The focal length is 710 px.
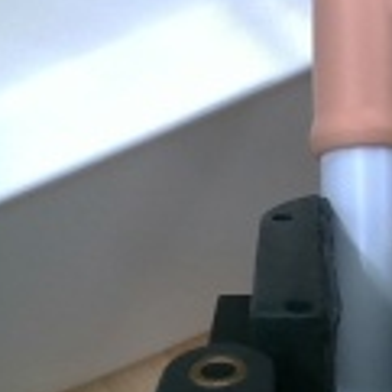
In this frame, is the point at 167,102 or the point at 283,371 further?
the point at 167,102

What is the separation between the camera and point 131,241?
0.191 meters

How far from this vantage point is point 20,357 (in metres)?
0.234

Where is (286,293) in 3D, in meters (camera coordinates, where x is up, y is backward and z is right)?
(-0.010, -0.072, 0.010)

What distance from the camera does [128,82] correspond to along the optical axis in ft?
1.146

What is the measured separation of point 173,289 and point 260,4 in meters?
0.177

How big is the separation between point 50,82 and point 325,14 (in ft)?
0.924

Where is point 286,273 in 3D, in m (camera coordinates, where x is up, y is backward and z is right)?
(-0.008, -0.076, 0.010)

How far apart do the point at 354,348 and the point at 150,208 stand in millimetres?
102

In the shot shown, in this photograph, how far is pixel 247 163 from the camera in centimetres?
17.5

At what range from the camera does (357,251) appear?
86 mm

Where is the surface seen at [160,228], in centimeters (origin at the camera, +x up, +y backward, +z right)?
(-0.9, -18.9, -0.8)

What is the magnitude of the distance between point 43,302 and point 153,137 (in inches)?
2.92

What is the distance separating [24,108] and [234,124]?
0.221 meters

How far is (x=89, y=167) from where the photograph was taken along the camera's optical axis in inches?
6.12

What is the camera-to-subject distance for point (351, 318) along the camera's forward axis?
8.5 cm

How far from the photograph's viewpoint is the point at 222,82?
335mm

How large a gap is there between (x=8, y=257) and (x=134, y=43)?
0.200 meters

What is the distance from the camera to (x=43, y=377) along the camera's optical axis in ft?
0.839
